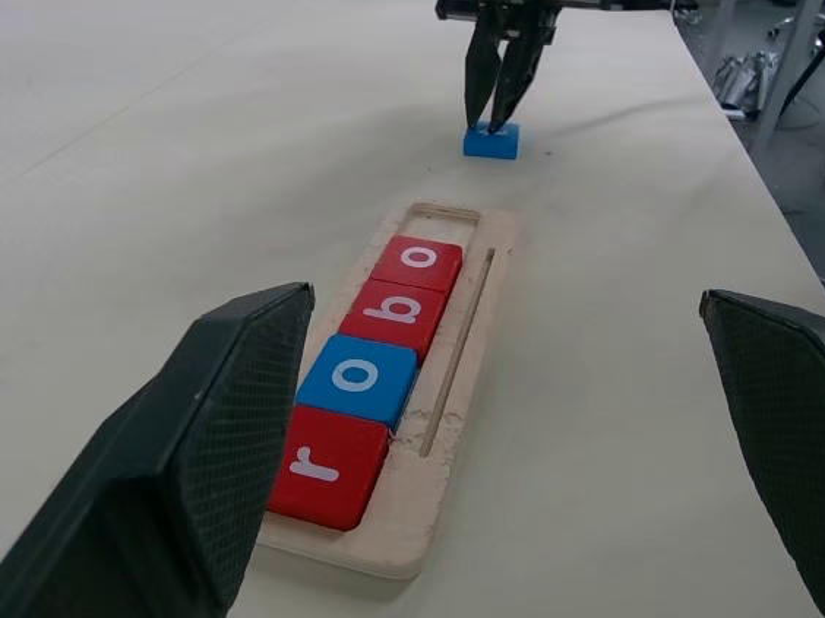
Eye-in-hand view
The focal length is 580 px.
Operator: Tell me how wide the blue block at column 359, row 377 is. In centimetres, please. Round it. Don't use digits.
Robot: Three centimetres.
